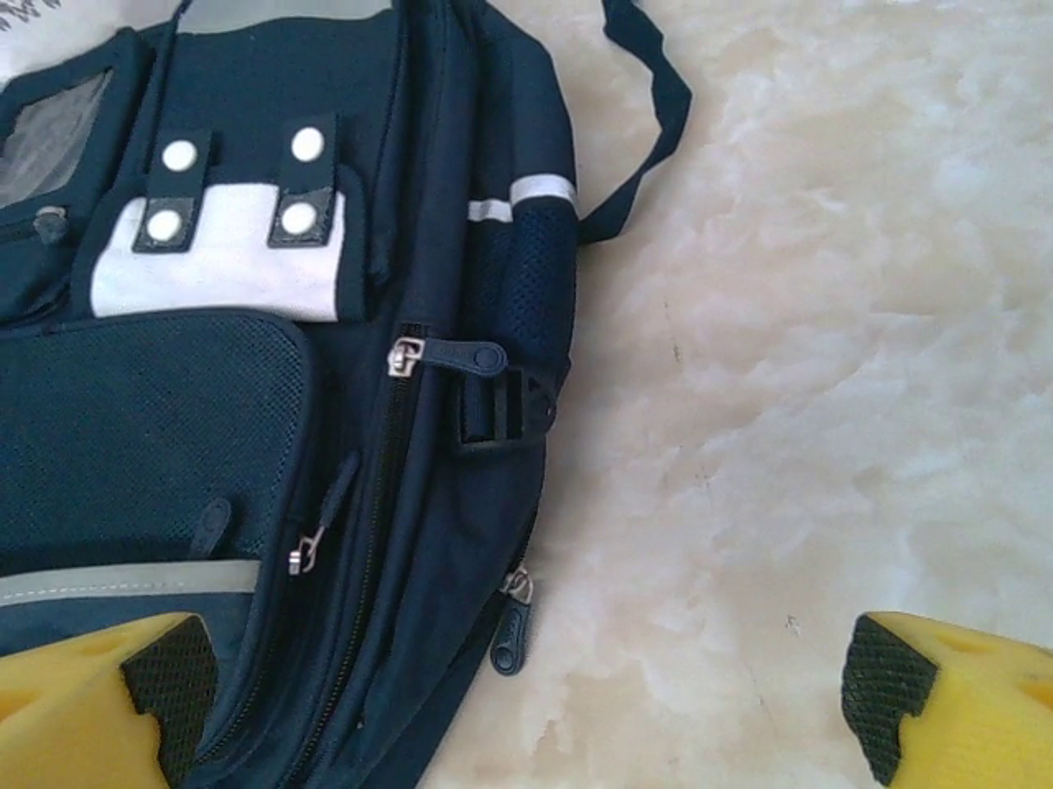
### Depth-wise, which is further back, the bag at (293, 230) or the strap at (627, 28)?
The strap is more distant.

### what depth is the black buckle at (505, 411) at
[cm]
Close to 23.2 centimetres.

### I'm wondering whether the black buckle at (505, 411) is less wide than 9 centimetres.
Yes.

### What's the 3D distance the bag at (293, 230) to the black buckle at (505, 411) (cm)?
It's about 11.2 centimetres.

